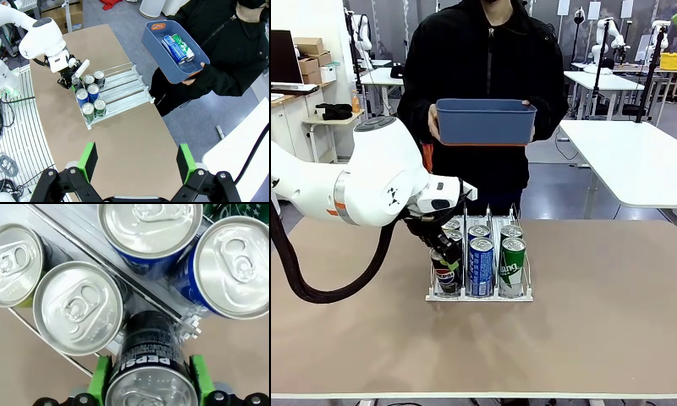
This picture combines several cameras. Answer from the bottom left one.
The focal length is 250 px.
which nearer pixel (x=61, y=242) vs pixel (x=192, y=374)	Pixel (x=192, y=374).
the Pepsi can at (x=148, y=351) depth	13cm.
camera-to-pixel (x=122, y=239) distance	11cm.
